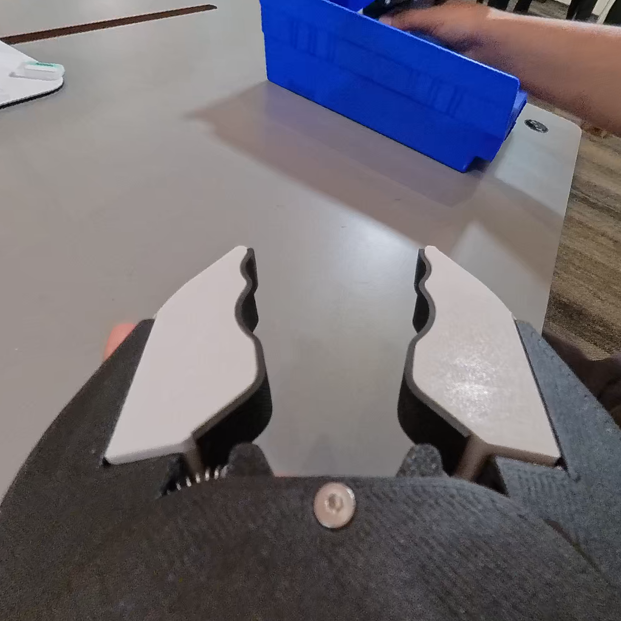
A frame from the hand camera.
The distance separating the grey table at (109, 195) and the spot at (196, 345) is roughly 9 inches.
Measured from the camera, the spot at (196, 345) is 3 inches away.
The z-distance from the camera to the bin at (387, 76) is 12 inches.
